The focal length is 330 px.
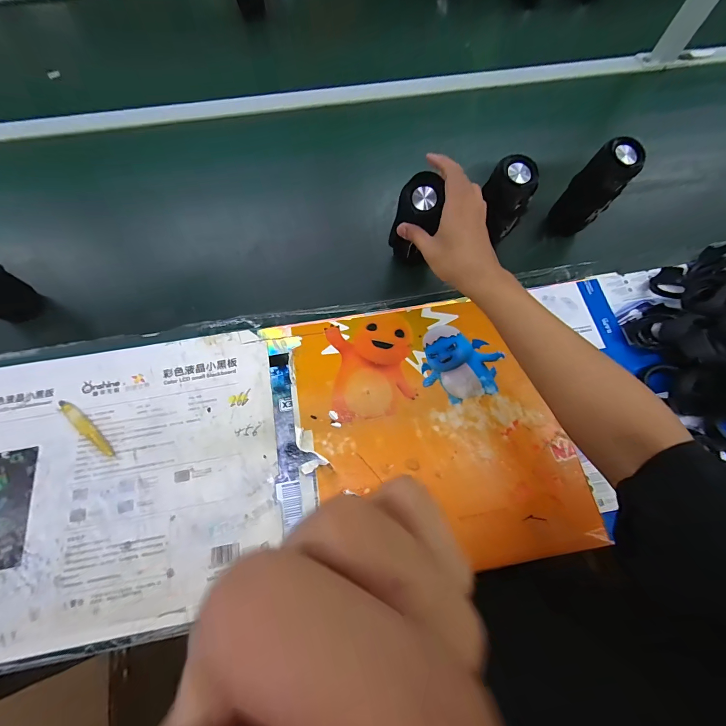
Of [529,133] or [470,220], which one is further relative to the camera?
[529,133]

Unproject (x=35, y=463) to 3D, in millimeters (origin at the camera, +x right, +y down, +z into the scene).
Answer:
(-444, 137, 453)

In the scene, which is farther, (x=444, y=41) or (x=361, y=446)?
(x=444, y=41)

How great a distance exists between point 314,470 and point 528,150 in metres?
1.147

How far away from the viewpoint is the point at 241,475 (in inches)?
17.58

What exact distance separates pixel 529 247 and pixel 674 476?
1.618ft

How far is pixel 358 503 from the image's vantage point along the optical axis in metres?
0.073

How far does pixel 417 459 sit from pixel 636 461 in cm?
23.5

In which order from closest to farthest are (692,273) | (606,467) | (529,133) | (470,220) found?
1. (606,467)
2. (470,220)
3. (692,273)
4. (529,133)

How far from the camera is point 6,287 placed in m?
0.518

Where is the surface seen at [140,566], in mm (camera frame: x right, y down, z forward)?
(-274, 251, 412)

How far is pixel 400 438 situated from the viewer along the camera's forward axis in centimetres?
46.7

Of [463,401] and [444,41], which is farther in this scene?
[444,41]

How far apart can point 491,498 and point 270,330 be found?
0.397 meters

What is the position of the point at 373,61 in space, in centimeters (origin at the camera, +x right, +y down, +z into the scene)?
(3.2, -96.5, 107.0)

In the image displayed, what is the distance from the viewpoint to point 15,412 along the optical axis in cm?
47.5

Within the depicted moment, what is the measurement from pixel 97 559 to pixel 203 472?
152mm

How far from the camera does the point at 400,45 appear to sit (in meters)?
1.045

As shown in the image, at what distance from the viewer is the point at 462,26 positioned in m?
1.016

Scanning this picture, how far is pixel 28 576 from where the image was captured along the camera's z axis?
0.406 meters

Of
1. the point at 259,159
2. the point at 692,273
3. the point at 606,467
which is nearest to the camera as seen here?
the point at 606,467

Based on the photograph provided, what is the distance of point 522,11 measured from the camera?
99.2 cm

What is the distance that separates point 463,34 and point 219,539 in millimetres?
1457
